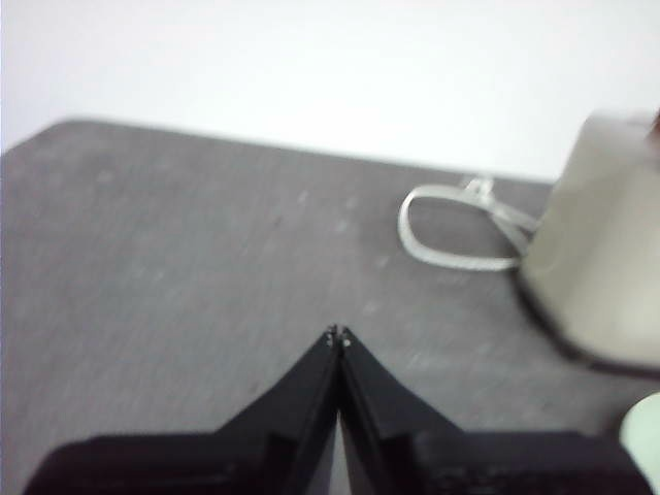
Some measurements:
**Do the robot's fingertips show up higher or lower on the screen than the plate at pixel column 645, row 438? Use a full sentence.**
In the picture, the robot's fingertips appear higher than the plate at pixel column 645, row 438.

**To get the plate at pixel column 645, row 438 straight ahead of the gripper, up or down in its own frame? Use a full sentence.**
To aim directly at the plate at pixel column 645, row 438, the end effector must shift, in its own frame, down.

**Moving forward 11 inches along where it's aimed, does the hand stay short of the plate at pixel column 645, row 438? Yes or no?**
No

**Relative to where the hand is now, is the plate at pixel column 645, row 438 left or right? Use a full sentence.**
Relative to the gripper, the plate at pixel column 645, row 438 is on the right.

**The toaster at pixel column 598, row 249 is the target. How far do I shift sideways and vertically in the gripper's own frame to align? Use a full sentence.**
To line the gripper up with the toaster at pixel column 598, row 249 in its own frame, it should move 20.6 centimeters to the right and 5.9 centimeters down.

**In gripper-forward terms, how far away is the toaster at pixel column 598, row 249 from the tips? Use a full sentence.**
The remaining forward travel before the fingers are even with the toaster at pixel column 598, row 249 is 23.3 centimeters.

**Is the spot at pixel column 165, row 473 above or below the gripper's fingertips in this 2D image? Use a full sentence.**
In the 2D image, the spot at pixel column 165, row 473 is below the gripper's fingertips.

